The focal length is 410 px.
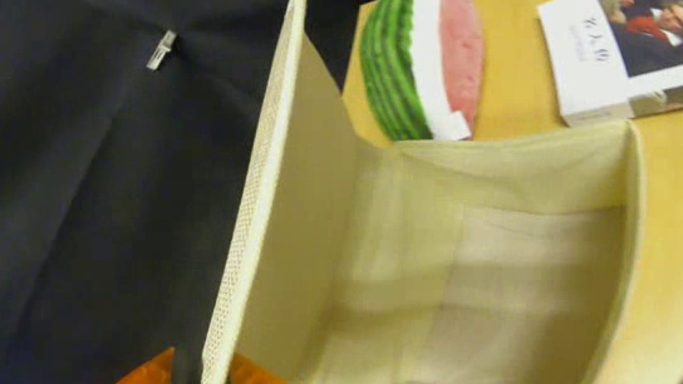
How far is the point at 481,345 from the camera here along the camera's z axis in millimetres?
388

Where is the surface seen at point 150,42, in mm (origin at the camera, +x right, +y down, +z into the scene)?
(-411, -399, 804)

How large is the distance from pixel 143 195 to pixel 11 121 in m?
0.331

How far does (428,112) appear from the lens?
0.447m

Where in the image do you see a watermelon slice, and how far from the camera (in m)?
(421, 55), 0.435 m

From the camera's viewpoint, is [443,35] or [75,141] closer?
[443,35]

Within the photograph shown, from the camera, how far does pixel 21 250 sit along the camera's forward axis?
594mm

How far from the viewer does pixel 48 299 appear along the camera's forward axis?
627 mm

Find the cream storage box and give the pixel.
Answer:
[613, 321]

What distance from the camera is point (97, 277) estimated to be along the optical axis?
0.706 meters

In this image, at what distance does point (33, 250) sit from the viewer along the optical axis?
610 millimetres

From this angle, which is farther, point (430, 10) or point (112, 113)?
point (112, 113)

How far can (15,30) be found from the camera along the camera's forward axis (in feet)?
1.880

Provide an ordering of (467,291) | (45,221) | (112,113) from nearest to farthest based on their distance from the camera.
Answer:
1. (467,291)
2. (45,221)
3. (112,113)

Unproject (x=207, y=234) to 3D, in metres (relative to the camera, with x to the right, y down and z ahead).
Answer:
(-0.300, 0.112, 0.896)

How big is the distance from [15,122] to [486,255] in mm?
811

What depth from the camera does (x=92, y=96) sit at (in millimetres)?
706

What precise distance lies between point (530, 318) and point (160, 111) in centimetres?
82.1

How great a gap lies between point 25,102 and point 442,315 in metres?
0.809
